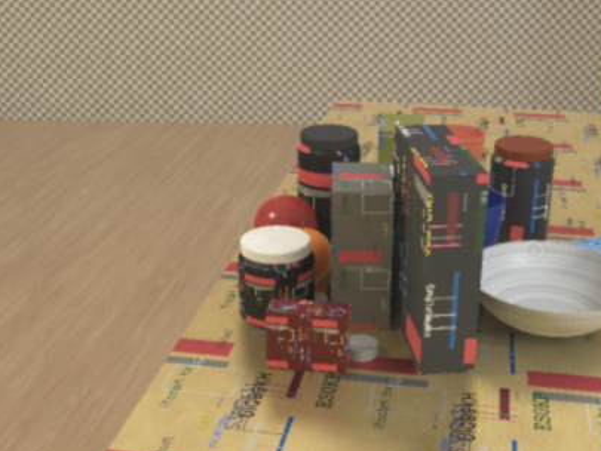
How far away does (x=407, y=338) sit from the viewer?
988 mm

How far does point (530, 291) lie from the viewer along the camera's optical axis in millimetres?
1095

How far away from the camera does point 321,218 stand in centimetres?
123.6

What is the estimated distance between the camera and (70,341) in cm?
225.1

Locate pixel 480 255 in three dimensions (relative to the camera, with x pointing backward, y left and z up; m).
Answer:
(-0.892, -0.174, -0.029)

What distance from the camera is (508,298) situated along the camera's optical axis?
108.0 cm

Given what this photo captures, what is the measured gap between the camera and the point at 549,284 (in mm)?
1100

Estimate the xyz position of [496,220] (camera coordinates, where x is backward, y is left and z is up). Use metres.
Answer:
(-1.113, -0.237, 0.006)

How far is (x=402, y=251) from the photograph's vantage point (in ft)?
3.260

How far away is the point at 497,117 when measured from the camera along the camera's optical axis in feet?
6.024

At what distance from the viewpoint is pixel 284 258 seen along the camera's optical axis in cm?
99.2
